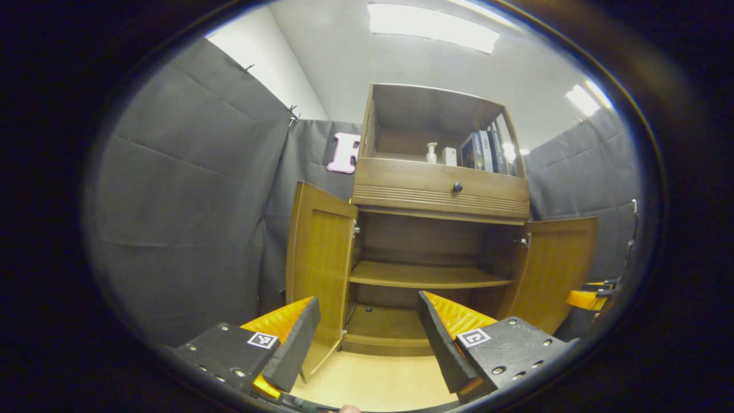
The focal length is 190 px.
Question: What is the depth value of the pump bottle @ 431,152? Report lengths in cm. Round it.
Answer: approximately 73 cm

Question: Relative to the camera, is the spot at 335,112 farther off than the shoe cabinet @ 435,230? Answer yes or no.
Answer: yes

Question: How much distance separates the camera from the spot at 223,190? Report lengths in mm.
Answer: approximately 658 mm

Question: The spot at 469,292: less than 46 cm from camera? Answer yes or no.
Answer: no

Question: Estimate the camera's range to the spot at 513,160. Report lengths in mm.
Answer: approximately 519 mm

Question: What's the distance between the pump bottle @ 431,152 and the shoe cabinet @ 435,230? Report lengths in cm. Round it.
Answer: approximately 40 cm

